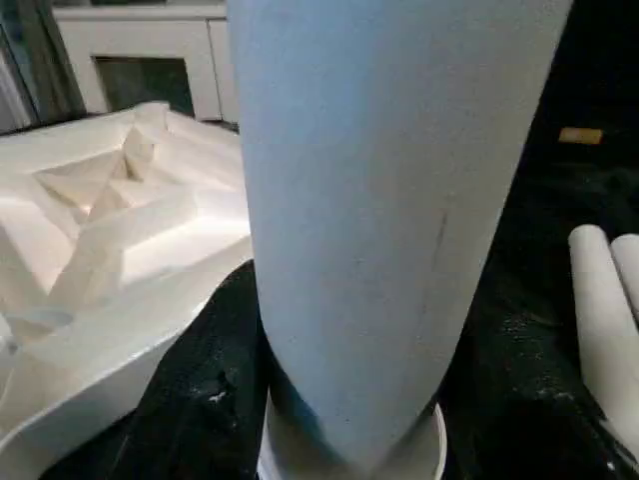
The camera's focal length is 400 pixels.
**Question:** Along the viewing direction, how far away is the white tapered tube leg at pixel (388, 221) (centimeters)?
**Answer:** 5.0 centimeters

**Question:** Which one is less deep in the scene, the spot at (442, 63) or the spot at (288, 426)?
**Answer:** The spot at (442, 63)

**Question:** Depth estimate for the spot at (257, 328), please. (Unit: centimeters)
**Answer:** 7.3 centimeters

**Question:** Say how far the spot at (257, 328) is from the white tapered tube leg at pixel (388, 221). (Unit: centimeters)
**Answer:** 3.6 centimeters

